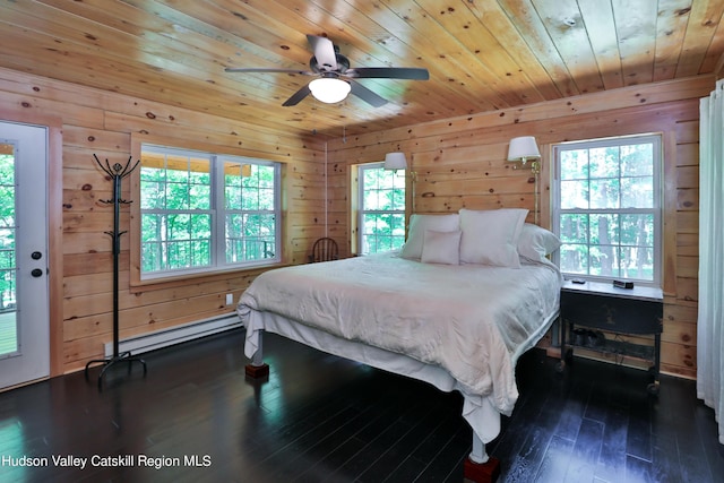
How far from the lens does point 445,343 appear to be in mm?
1782

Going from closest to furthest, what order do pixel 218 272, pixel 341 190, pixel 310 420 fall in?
pixel 310 420
pixel 218 272
pixel 341 190

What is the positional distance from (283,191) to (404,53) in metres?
2.71

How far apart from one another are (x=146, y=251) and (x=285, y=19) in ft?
8.64

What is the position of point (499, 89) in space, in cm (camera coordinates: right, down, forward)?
(117, -129, 314)

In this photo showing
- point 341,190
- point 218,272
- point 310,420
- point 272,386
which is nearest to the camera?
point 310,420

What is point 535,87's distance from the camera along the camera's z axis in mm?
3084

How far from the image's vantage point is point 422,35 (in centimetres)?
219

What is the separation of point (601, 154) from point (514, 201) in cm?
81

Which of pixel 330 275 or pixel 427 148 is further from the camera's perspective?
pixel 427 148

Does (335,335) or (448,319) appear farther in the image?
(335,335)

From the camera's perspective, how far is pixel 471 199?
3895mm

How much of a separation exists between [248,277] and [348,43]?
9.54 feet

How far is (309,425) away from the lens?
7.23 ft

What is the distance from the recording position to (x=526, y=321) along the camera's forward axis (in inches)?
84.0

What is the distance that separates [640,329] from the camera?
8.76 feet

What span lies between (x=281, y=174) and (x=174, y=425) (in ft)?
10.5

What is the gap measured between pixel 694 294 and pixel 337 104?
3.34 meters

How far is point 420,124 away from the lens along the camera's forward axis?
4273 millimetres

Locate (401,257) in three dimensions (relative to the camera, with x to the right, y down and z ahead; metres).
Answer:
(0.38, 0.16, 3.64)

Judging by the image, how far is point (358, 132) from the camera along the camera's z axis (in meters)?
4.76

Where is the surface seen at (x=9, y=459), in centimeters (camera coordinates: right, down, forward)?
(-180, 111, 188)

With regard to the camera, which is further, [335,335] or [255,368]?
[255,368]
